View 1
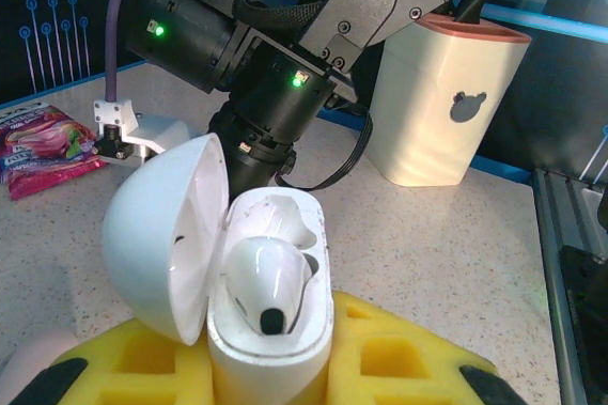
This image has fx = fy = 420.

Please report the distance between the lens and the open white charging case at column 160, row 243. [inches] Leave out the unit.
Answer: 2.2
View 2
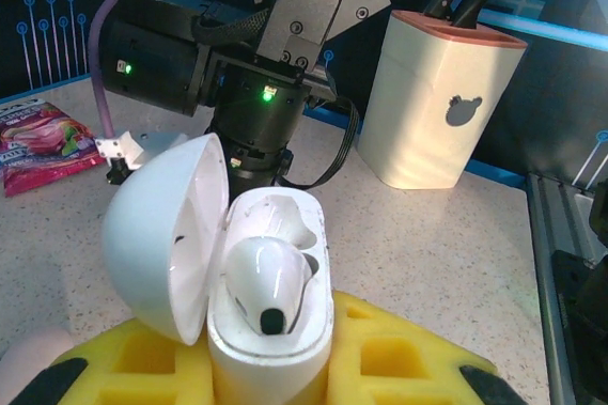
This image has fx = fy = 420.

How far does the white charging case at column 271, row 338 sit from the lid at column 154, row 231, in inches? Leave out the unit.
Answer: 0.9
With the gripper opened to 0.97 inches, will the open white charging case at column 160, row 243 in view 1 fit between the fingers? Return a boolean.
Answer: False
